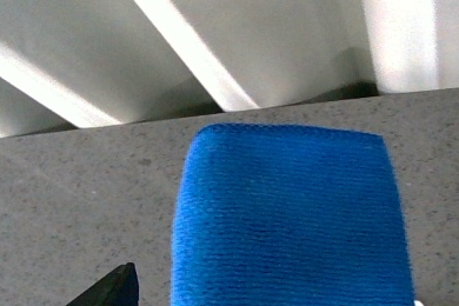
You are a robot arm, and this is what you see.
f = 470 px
In its own camera frame, must the tool tip rise or drop to point straight at the towel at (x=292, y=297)?
down
I need the approach-axis distance from the fingertips to the towel.
roughly 0.05 metres
